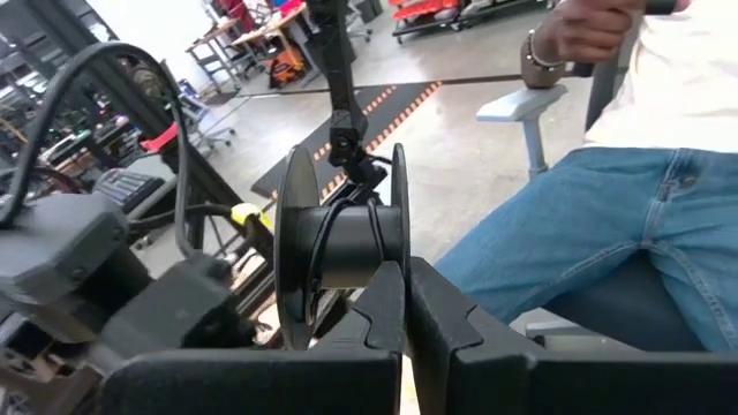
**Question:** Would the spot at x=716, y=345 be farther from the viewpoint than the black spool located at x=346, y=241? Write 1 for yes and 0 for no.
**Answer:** 1

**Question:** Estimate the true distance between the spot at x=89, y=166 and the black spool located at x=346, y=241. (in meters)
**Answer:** 3.699m

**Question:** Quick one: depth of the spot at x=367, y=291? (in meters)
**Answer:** 0.080m

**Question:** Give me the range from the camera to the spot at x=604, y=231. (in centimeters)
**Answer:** 61.7cm

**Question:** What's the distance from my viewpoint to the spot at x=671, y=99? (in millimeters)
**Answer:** 634mm

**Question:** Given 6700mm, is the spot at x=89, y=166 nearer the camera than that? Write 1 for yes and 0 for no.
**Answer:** 1

